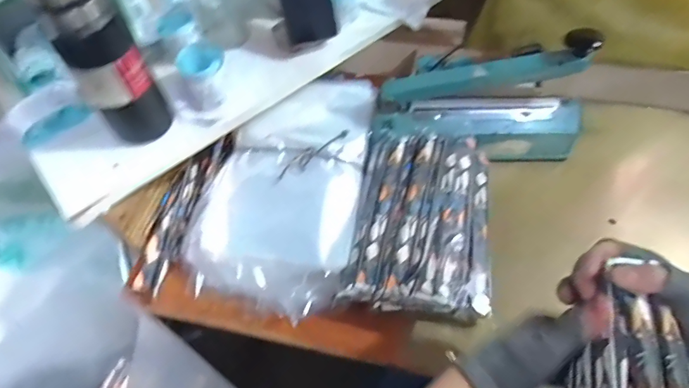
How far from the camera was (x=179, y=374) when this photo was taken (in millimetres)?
539

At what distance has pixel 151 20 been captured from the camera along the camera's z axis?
0.653 meters

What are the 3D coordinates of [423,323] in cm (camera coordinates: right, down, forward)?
(10.1, 16.4, 54.9)

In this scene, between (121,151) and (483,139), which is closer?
(121,151)

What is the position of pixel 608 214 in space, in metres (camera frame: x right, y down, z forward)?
(0.503, 0.039, 0.820)

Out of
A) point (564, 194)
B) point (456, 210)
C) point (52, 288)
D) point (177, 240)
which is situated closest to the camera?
point (456, 210)

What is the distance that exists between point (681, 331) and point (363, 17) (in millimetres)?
584

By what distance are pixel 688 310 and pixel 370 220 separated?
0.326 meters

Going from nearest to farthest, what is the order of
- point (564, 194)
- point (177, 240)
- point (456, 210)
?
point (456, 210) → point (177, 240) → point (564, 194)

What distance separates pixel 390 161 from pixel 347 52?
0.673 ft

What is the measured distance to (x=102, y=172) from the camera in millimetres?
543

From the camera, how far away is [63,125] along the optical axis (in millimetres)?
583

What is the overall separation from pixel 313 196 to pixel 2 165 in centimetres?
73.3

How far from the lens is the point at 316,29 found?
0.638 m

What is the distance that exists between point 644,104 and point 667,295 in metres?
0.493

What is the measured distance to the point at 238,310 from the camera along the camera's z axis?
0.555 meters

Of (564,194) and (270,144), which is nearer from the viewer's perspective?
(270,144)

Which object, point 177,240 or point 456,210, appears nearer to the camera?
point 456,210

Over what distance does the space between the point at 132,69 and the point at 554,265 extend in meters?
0.884

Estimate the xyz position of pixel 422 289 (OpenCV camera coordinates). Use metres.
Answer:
(0.089, 0.109, 0.493)

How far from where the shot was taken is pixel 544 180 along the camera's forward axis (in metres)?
0.804

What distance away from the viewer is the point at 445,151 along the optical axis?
1.890ft

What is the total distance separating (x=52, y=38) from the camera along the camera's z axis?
44.9 cm
